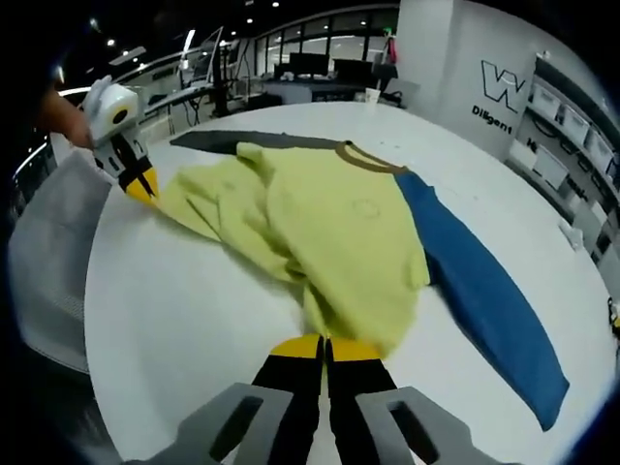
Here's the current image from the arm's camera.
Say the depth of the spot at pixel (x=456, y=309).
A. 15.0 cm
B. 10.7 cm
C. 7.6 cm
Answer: A. 15.0 cm
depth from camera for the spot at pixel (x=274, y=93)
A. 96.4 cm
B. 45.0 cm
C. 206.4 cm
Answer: C. 206.4 cm
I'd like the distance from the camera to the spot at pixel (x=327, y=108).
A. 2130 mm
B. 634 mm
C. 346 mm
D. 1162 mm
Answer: B. 634 mm
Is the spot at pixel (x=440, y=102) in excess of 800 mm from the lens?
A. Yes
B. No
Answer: A. Yes
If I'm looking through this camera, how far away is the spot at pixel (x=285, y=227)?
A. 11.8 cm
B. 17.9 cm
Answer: B. 17.9 cm
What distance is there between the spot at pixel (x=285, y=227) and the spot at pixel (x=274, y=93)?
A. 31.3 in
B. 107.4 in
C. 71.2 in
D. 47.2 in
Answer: B. 107.4 in
